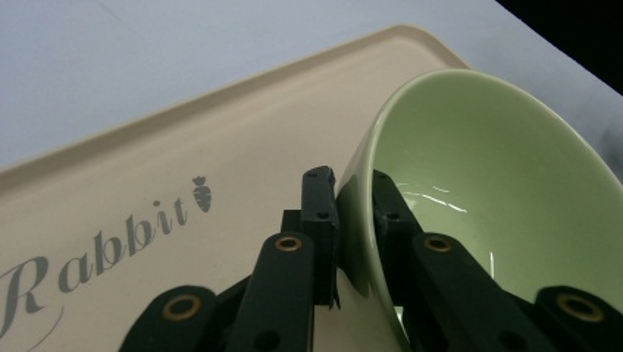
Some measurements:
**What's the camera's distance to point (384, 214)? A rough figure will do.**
7 cm

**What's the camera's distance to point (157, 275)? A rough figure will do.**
14 cm

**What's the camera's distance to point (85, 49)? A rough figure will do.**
19 cm

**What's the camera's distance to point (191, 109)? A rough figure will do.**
18 cm

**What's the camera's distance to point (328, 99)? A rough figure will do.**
22 cm

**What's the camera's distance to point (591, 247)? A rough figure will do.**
11 cm

